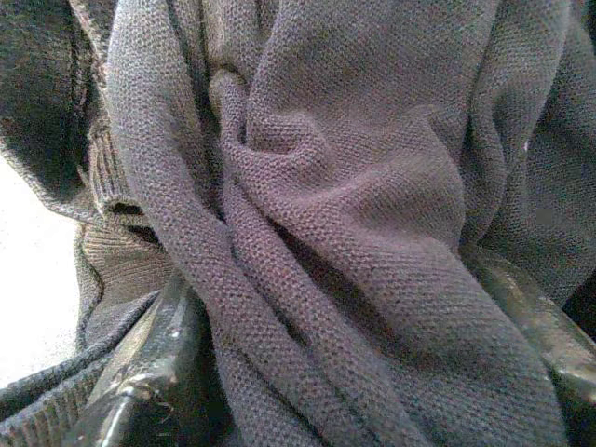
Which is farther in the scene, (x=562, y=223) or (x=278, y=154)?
(x=562, y=223)

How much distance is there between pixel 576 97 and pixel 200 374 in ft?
0.321

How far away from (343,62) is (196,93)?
0.094 feet

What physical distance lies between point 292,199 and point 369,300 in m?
0.020

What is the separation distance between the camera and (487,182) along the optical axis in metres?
0.078

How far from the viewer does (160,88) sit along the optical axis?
0.216 feet

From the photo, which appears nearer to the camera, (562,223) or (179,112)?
(179,112)

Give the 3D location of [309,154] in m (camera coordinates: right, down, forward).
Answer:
(0.002, -0.012, 0.066)

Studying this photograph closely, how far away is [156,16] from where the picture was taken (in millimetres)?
68

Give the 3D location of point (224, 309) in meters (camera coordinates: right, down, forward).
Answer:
(-0.011, 0.013, 0.057)

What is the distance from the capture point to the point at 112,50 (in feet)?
0.219

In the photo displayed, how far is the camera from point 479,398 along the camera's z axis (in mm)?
55

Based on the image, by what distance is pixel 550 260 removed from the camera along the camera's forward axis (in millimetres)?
91

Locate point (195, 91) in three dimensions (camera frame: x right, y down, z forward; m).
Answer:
(-0.020, -0.025, 0.073)

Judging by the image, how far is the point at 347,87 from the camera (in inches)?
2.89

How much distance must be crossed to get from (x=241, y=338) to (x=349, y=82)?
0.051 metres

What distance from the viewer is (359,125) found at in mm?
73

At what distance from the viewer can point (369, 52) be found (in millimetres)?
72

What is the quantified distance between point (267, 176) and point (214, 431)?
44mm

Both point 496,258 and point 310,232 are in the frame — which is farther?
point 496,258
